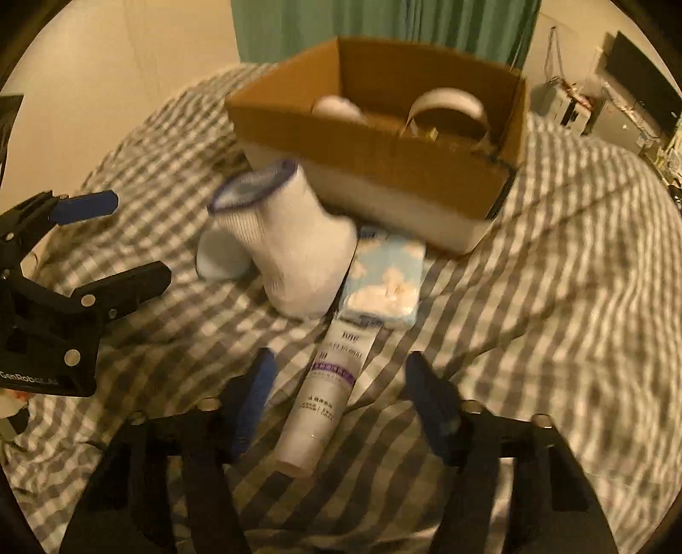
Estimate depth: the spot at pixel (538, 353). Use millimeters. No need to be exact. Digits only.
129
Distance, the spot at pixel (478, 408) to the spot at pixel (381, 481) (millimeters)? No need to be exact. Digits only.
53
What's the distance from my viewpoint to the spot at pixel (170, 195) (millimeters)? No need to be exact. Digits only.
202
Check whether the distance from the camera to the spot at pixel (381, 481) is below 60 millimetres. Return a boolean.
False
